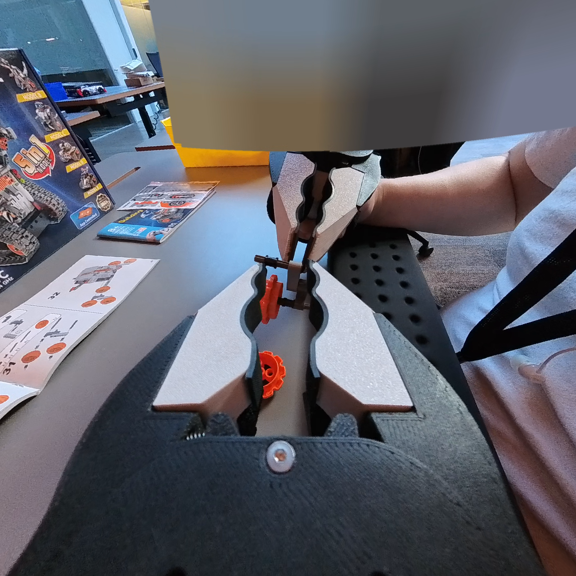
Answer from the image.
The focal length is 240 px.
distance from camera to the kit box at 31,202 - 34.0 cm.
the grey beam at 294,274 camera depth - 15.3 cm.
estimated depth of the black perforated strip at 389,296 - 22.7 cm.
